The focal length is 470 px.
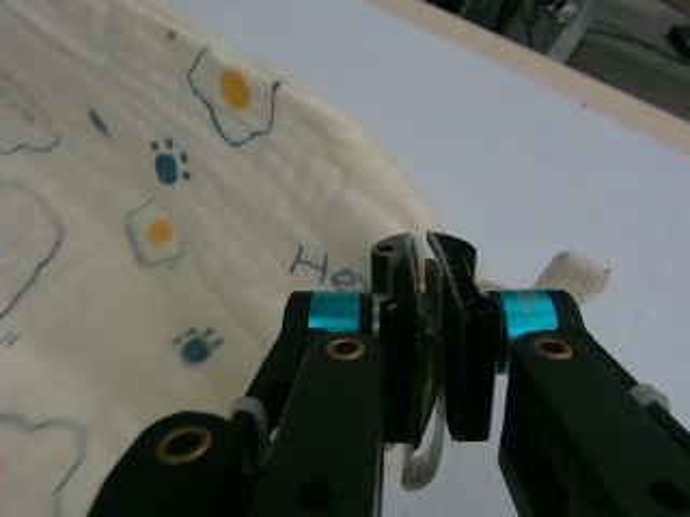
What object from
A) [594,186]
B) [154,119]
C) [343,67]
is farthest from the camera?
[343,67]

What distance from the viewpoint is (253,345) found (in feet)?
0.560

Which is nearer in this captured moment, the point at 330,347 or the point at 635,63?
the point at 330,347

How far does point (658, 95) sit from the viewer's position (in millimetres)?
1461

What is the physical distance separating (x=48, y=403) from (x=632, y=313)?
0.722 feet

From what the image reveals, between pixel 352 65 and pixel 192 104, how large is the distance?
14.7 cm

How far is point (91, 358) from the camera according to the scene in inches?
6.45

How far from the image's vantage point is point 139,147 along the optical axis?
183 mm

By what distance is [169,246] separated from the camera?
0.634 feet

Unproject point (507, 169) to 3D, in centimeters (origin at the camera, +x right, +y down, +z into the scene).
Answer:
(8.4, -4.6, 23.8)

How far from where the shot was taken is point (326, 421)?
55 mm

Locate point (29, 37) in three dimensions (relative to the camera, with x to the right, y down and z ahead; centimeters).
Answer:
(-12.8, -9.0, 19.7)

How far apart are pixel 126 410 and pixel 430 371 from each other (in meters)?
0.114

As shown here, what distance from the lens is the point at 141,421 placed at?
152 millimetres

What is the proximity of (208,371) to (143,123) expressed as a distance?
9.4cm

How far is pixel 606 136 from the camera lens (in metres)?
0.261

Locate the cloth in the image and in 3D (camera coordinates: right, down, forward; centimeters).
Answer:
(76, 216), at (-11.1, -1.7, 19.9)

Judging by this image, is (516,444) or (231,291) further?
(231,291)
